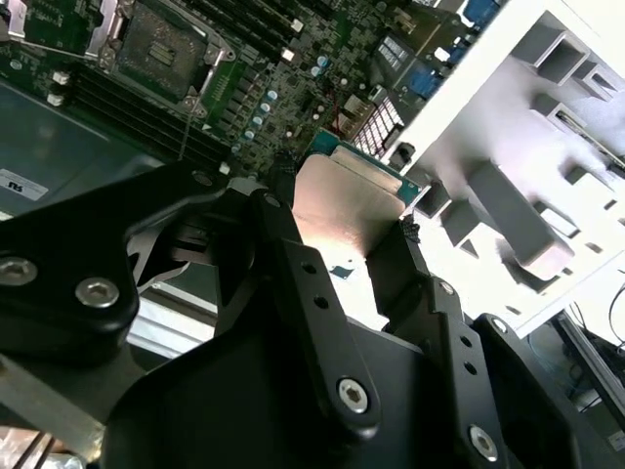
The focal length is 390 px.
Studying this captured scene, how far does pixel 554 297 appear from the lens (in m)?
0.485

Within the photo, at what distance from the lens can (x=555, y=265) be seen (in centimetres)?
27.0

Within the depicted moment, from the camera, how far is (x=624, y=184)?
38.5cm

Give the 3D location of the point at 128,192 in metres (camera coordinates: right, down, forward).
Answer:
(-0.041, -0.009, 0.087)

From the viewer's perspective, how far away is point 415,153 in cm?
20.0

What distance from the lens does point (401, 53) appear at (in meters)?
0.238

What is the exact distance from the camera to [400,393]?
7.5 cm

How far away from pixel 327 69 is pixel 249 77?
0.213ft

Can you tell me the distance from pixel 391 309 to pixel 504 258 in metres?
0.368

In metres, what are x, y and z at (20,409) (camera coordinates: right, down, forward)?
(-0.046, 0.028, 0.061)

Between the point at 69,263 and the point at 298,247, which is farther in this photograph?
the point at 298,247

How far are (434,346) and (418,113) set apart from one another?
13.0 cm

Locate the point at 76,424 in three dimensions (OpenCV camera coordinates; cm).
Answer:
(-3.5, 2.9, 5.8)

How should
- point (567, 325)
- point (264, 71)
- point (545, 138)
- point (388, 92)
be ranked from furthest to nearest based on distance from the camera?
point (567, 325)
point (545, 138)
point (264, 71)
point (388, 92)

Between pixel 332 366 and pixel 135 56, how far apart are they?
1.080 ft

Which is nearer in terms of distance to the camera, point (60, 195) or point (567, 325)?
point (60, 195)

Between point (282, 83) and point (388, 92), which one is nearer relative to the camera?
point (388, 92)

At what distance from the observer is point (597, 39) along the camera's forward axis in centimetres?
31.8

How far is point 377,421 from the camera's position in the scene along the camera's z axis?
6.1 cm

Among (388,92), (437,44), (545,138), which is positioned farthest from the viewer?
(545,138)

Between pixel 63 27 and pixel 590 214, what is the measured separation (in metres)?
0.520

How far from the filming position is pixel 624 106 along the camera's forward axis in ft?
1.132

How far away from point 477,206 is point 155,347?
45.9cm
